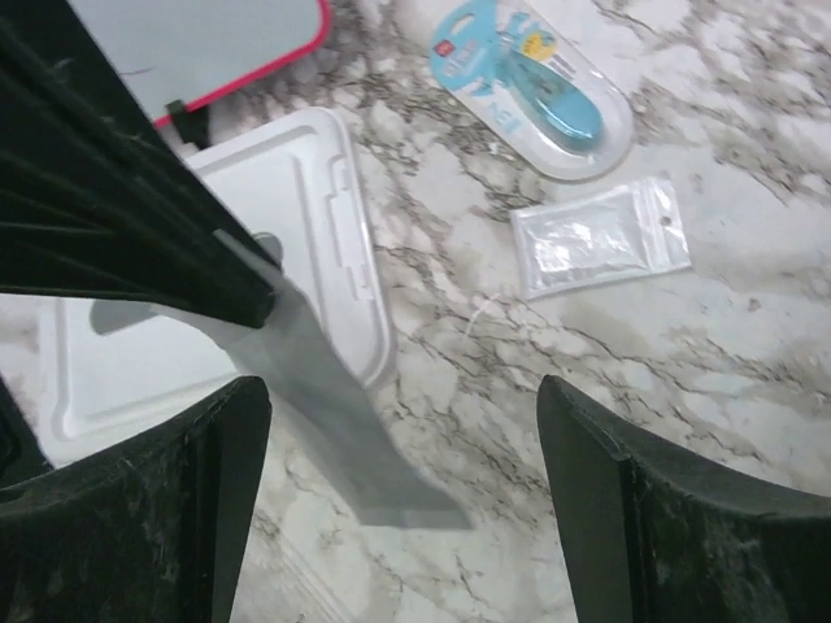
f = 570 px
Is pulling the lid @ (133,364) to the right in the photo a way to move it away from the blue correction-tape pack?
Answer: No.
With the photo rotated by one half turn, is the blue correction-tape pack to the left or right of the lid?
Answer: Left.
